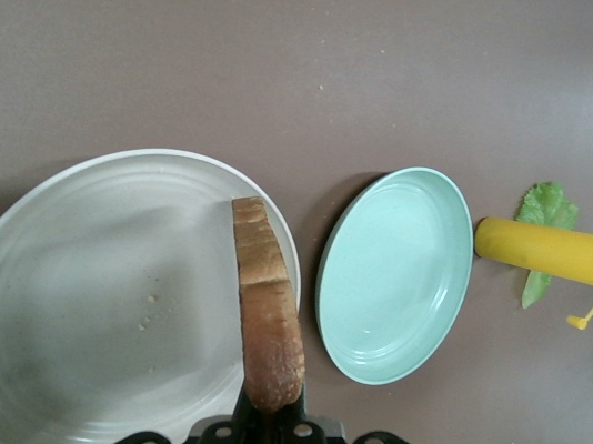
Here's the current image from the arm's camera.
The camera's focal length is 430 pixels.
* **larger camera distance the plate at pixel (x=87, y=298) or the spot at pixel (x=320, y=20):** The spot at pixel (x=320, y=20)
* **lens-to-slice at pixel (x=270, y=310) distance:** 5.2 inches
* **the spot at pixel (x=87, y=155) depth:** 9.5 inches
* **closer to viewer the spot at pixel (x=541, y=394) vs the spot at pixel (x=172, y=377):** The spot at pixel (x=172, y=377)
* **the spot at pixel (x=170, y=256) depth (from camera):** 10.8 inches
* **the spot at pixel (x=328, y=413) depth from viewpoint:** 15.7 inches
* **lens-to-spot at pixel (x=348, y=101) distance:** 13.7 inches
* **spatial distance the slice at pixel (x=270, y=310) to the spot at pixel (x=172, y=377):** 7.4 inches
